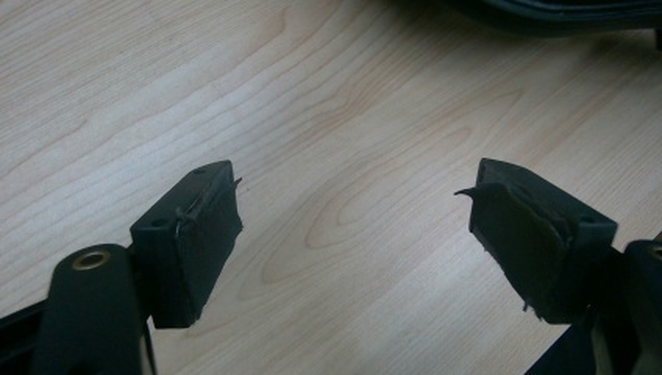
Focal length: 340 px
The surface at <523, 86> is 0.0 centimeters above the tabletop.
